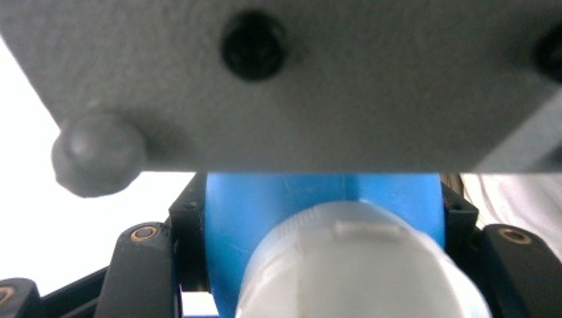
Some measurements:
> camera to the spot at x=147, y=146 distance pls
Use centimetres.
That's 4.5 cm.
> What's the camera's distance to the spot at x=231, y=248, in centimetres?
It's roughly 7.0 cm from the lens.
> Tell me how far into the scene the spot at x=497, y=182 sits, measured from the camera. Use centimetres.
Roughly 36.0 cm.
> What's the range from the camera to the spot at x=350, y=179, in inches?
It's 2.6 in away.
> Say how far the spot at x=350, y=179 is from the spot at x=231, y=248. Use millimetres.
Straight line: 33 mm.
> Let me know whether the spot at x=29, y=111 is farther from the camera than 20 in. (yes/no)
No.
